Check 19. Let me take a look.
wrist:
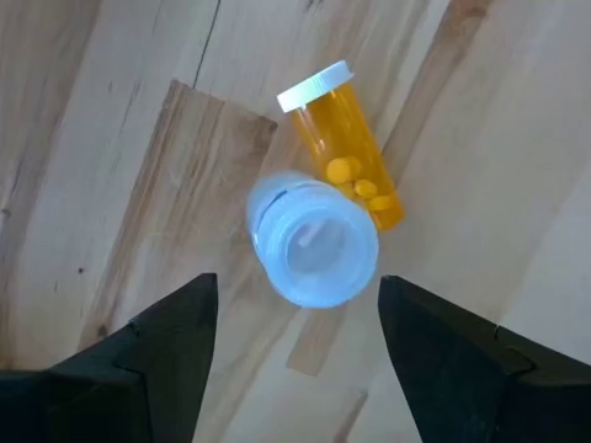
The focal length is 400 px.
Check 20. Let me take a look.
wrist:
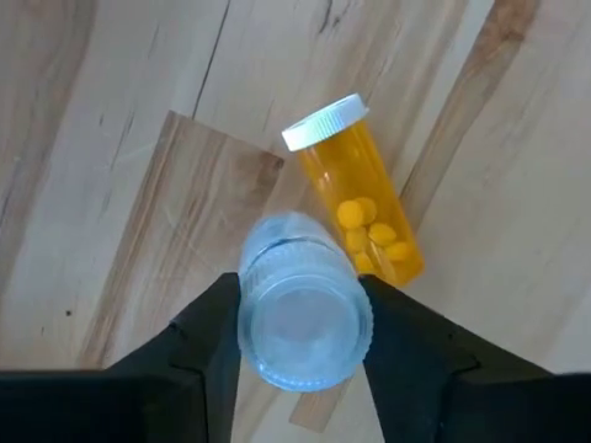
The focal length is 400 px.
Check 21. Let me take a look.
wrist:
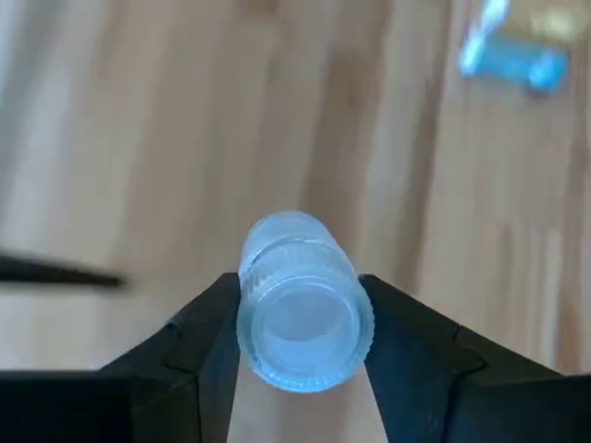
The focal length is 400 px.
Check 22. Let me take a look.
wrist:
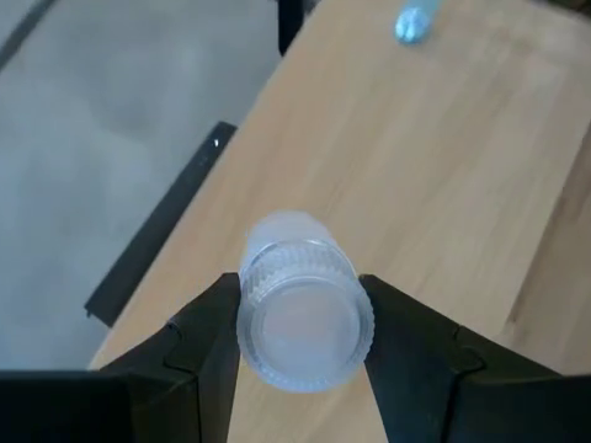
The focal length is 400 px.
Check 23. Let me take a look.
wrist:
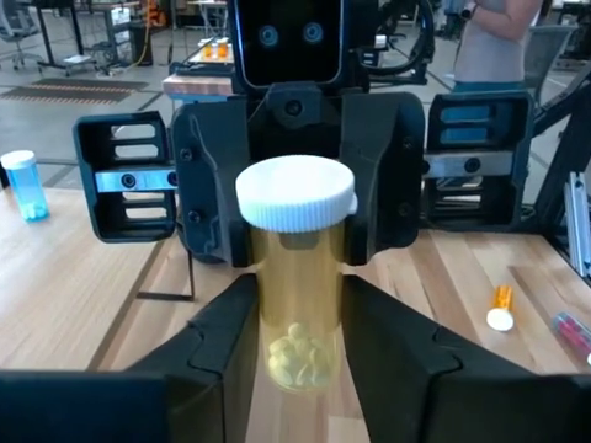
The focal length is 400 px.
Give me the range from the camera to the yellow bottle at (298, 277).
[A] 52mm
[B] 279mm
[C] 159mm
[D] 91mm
D
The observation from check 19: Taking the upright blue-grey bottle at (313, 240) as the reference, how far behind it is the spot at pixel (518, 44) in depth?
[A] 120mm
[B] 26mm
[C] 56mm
C
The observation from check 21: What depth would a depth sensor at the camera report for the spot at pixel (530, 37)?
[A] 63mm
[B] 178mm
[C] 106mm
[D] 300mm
D
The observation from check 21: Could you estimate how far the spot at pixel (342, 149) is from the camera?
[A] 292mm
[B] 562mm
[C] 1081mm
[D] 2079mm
A
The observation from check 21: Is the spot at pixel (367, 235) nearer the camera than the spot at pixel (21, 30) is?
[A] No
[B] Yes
B
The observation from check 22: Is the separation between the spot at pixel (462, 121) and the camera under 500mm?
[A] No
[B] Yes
B
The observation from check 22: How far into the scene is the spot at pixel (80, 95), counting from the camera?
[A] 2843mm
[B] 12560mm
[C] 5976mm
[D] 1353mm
D
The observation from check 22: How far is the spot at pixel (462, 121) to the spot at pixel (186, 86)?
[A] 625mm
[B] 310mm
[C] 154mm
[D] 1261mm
D
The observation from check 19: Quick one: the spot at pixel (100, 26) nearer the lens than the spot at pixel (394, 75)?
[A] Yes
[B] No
A
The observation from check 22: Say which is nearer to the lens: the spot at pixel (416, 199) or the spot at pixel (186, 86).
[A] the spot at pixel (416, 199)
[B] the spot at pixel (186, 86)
A
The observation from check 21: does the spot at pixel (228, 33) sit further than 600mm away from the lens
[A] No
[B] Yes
A
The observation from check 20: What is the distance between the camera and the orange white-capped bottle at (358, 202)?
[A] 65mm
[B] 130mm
B
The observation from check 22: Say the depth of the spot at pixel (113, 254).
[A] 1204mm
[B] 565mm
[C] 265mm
A
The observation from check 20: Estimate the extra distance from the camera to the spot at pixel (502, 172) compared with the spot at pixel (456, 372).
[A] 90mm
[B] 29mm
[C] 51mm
A
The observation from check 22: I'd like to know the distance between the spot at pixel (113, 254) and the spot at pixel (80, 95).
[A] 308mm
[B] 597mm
B
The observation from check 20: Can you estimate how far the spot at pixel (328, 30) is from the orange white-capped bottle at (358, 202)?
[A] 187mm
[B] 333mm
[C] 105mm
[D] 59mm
D
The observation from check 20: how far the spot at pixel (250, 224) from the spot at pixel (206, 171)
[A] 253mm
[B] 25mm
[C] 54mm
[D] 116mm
B
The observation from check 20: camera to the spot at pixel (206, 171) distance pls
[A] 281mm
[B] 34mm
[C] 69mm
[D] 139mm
D
